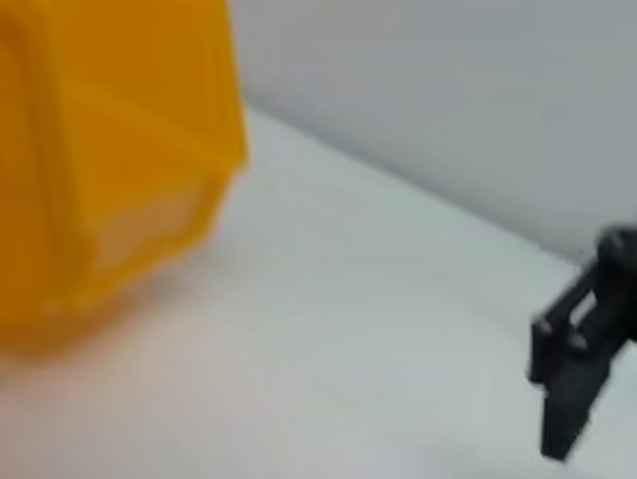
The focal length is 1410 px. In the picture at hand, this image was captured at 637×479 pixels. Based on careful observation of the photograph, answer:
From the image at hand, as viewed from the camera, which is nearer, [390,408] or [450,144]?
[390,408]

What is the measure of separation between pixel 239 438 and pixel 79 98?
0.510 ft

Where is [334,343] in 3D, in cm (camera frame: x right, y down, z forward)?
(0.7, 4.3, 58.3)

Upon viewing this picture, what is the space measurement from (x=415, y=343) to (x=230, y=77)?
151mm

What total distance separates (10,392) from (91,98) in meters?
0.143

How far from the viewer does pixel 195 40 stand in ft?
1.769

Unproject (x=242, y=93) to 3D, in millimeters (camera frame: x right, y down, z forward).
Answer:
(-48, -92, 895)

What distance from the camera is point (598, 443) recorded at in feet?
1.949

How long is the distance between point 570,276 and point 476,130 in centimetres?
11.2

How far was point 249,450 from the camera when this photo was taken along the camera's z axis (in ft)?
1.555

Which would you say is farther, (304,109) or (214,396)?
(304,109)

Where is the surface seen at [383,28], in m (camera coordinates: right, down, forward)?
(0.039, -0.129, 0.859)

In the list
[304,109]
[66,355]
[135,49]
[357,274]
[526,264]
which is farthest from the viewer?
[304,109]

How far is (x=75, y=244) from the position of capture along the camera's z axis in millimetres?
432

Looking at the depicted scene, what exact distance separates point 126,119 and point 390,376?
147mm

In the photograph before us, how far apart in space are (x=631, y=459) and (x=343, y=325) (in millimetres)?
135

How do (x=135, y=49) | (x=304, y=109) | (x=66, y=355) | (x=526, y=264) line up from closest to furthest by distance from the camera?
(x=66, y=355), (x=135, y=49), (x=526, y=264), (x=304, y=109)

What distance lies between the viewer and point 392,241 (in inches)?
29.19

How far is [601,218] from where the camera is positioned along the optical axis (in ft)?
2.783

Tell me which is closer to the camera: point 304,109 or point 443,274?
point 443,274

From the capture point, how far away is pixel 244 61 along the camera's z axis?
88.9 cm

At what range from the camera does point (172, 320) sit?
545mm

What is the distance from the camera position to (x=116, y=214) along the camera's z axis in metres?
0.452
